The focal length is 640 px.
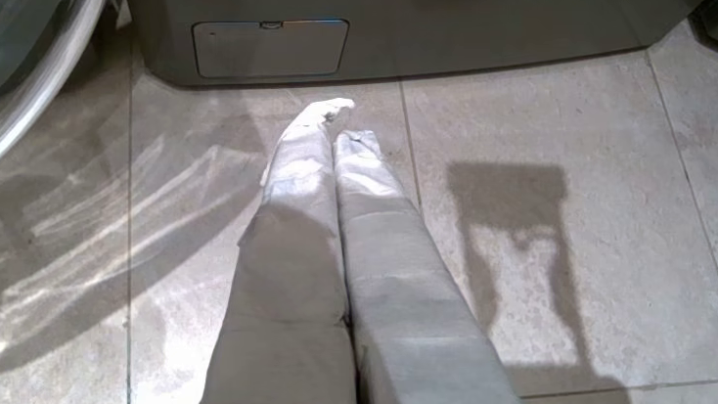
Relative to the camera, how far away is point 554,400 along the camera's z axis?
715 millimetres

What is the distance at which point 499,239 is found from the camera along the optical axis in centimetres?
76.3

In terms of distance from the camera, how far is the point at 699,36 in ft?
2.958

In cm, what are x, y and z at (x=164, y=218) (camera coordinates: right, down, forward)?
(-22.3, 1.9, 70.4)

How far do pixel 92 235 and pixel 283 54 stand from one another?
0.965 feet

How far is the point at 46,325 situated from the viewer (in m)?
0.644

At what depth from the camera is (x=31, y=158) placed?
69.8 centimetres

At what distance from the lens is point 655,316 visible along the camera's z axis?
0.765m

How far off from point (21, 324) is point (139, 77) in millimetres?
319

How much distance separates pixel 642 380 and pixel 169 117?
23.80 inches

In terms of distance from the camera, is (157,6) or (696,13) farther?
(696,13)

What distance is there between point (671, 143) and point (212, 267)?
1.911 feet

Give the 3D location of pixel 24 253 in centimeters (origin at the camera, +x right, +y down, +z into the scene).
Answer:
(-37.0, 5.8, 66.3)

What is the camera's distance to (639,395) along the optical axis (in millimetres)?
732

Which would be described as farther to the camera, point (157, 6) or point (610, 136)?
point (610, 136)

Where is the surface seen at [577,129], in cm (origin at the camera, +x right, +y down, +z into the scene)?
(26.4, -9.1, 82.7)

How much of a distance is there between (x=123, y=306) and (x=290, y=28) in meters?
0.346

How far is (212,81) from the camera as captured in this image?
73.7cm

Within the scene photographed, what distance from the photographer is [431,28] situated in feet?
2.296

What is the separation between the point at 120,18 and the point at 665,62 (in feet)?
2.325
